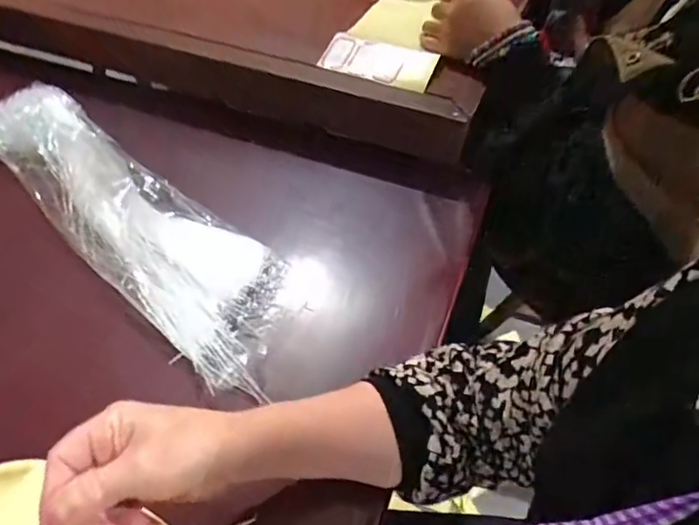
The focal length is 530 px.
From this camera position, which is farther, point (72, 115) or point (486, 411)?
point (72, 115)

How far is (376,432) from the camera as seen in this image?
37.2cm

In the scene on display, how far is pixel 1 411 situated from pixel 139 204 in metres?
0.236

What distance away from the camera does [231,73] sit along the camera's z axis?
0.658 m

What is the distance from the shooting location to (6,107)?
62.8cm

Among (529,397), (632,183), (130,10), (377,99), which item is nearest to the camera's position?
(529,397)

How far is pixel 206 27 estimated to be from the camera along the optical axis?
40.76 inches

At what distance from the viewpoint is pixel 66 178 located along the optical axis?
22.91 inches

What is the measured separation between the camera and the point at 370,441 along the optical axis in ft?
1.225

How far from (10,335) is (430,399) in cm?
40.8

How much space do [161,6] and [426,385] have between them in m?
0.950

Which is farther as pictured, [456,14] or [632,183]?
[456,14]

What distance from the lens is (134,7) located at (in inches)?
39.84

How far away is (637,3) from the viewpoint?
2.008ft

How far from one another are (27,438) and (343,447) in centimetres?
31.6

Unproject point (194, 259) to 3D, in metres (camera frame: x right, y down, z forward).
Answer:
(-0.153, -0.003, 0.514)

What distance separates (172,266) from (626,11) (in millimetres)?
590

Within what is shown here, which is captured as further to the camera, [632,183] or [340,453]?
[632,183]

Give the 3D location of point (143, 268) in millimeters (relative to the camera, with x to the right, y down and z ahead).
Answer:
(-202, 6, 509)

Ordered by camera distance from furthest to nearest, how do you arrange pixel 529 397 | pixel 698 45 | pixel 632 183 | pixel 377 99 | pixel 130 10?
pixel 130 10
pixel 377 99
pixel 632 183
pixel 698 45
pixel 529 397

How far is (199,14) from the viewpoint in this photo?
100.6 cm

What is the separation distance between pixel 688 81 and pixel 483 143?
231mm

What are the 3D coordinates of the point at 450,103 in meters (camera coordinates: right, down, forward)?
(0.113, -0.178, 0.597)
